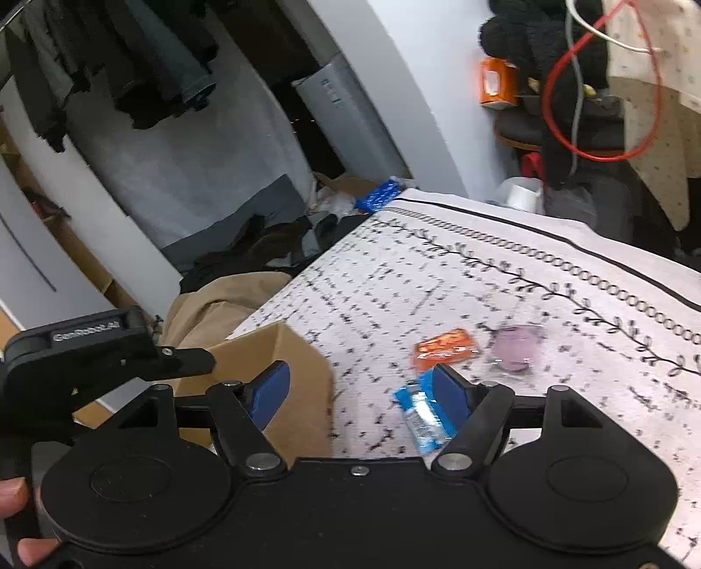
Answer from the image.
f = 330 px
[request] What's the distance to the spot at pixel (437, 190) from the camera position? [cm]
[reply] 94.5 centimetres
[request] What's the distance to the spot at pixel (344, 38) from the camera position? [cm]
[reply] 69.3 centimetres
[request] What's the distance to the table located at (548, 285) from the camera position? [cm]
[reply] 26.5 centimetres
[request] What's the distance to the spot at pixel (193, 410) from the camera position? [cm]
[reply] 8.0 centimetres
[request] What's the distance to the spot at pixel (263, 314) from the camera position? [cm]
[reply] 49.8 centimetres
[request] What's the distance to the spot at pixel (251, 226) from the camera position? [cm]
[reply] 168.7 centimetres
